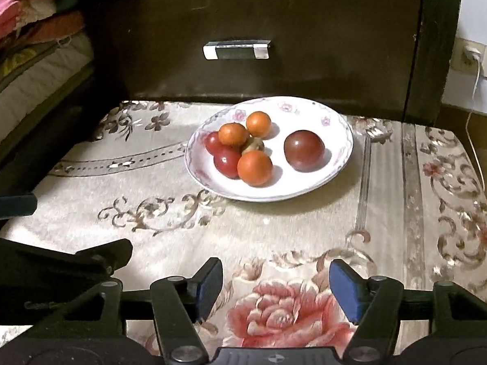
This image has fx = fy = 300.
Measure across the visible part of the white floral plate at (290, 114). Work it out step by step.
Real size ≈ 17.6 cm
Edge pixels: (184, 159), (352, 139)
Size in the image = √((352 − 184)² + (159 − 139)²) = 169 px
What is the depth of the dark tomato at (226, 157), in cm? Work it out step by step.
Real size ≈ 3.0 cm
Edge pixels: (224, 175), (228, 147)
Size in the image = √((228 − 224)² + (175 − 147)²) = 28 px
Distance = focal length × real size ÷ size in the image = 300 × 3.0 ÷ 28 = 32.1 cm
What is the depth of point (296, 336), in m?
0.201
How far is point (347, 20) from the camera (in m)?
0.304
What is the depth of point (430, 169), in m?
0.309
